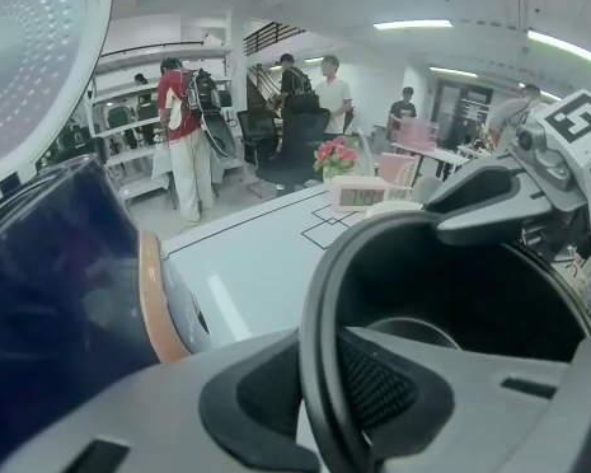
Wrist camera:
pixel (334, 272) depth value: 11 centimetres
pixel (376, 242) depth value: 12 centimetres
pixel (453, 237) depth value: 13 centimetres
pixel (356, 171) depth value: 46 centimetres
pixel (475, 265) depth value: 13 centimetres
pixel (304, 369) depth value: 8 centimetres
